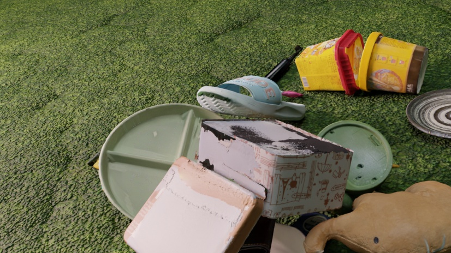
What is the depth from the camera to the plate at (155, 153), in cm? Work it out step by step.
Opposite edges: (112, 204), (209, 110)
Real size across the line of sight ≈ 21.0 cm
Size in pixels = √((209 - 112)² + (204 - 110)²) = 135 px
Focal length ≈ 500 px
Depth = focal length × real size / size in pixels = 500 × 21.0 / 135 = 77.8 cm
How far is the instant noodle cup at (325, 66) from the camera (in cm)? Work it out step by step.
Opposite edges: (295, 61), (360, 61)
Real size across the line of sight ≈ 13.6 cm
Size in pixels = 360 - 295 = 65 px
Depth = focal length × real size / size in pixels = 500 × 13.6 / 65 = 104.6 cm
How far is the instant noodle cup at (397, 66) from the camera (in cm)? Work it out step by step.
Opposite edges: (360, 62), (427, 62)
Real size across the line of sight ≈ 13.4 cm
Size in pixels = 427 - 360 = 67 px
Depth = focal length × real size / size in pixels = 500 × 13.4 / 67 = 100.0 cm
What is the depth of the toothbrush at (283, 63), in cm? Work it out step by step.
Opposite edges: (270, 79), (302, 48)
Real size across the line of sight ≈ 10.6 cm
Size in pixels = √((302 - 270)² + (79 - 48)²) = 45 px
Depth = focal length × real size / size in pixels = 500 × 10.6 / 45 = 117.8 cm
